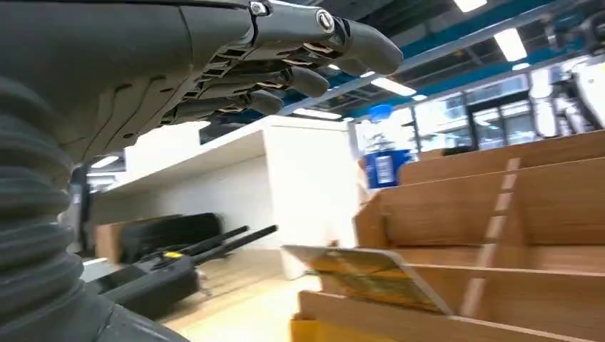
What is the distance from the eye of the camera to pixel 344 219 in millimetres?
503

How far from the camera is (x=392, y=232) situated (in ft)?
0.810

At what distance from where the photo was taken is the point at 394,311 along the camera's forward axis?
0.418 feet

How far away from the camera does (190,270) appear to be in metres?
0.369

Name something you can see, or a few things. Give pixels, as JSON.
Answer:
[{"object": "yellow-printed card", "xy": [364, 273]}, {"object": "box", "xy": [499, 236]}]

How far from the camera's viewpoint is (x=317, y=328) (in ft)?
0.525

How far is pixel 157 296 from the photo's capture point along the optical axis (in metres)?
0.346

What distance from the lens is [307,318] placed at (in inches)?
6.50

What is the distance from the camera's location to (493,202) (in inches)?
7.72
